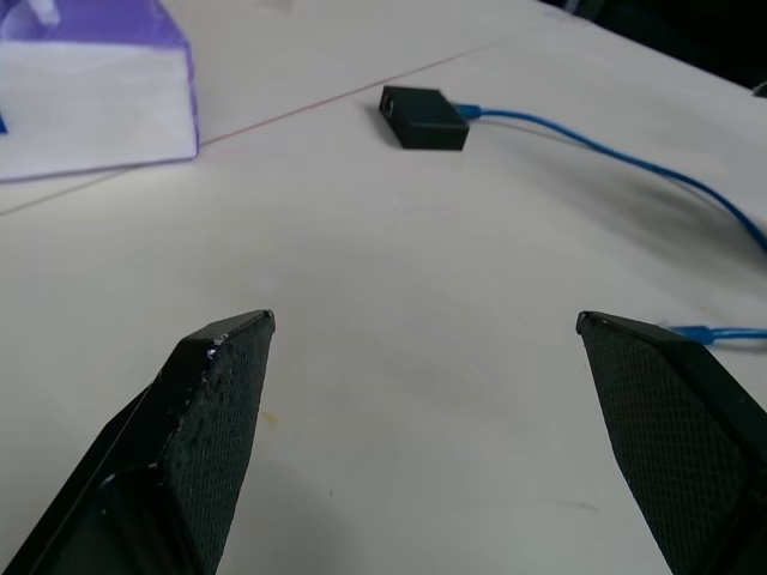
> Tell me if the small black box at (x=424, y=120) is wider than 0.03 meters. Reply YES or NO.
YES
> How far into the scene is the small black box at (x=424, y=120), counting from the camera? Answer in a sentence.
The image puts the small black box at (x=424, y=120) at a depth of 0.303 meters.
